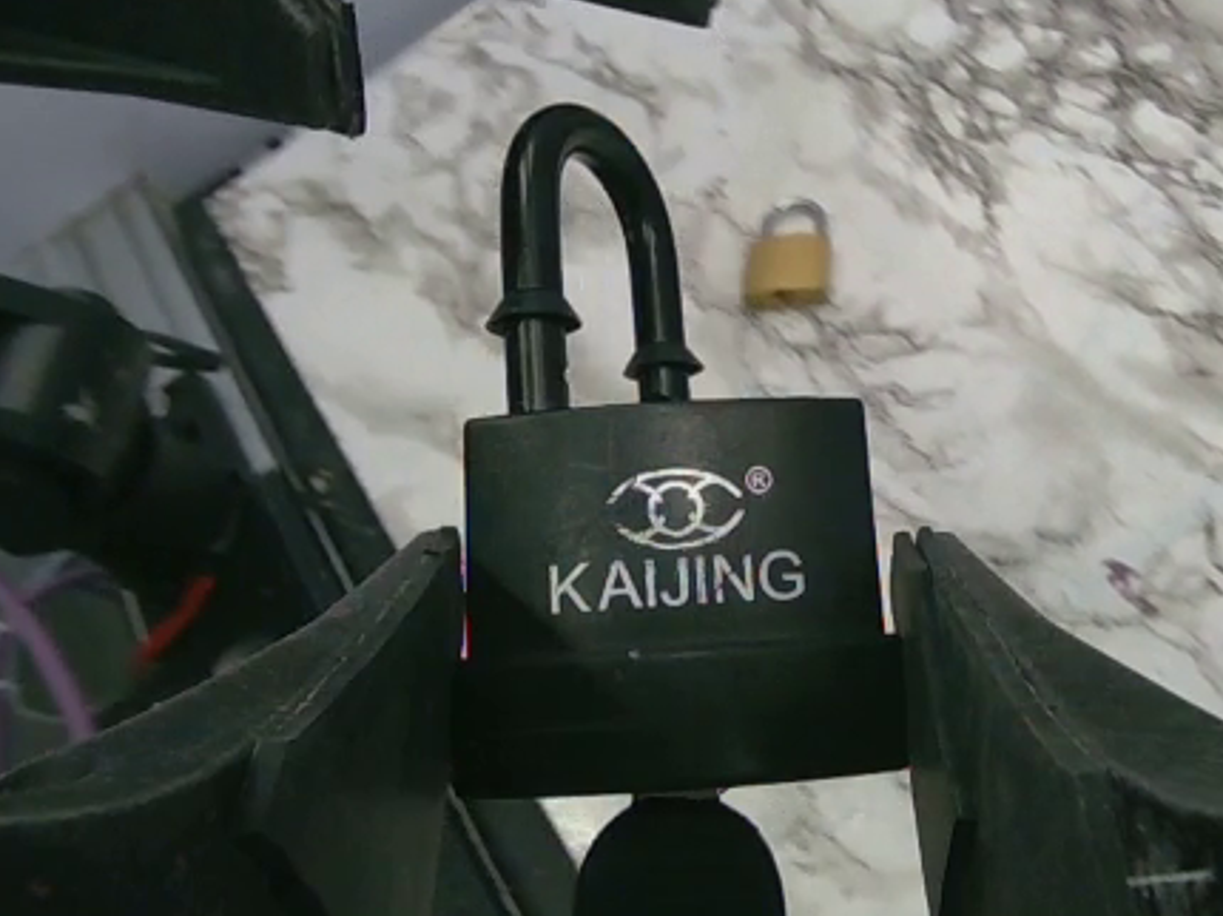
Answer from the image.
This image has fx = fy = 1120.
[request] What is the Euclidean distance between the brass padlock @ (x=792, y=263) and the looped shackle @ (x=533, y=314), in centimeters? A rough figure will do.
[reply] 34 cm
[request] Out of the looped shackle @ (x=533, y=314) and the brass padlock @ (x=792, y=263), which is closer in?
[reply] The looped shackle is in front.
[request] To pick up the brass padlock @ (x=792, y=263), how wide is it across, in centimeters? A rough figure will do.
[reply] My estimate is 4 cm.
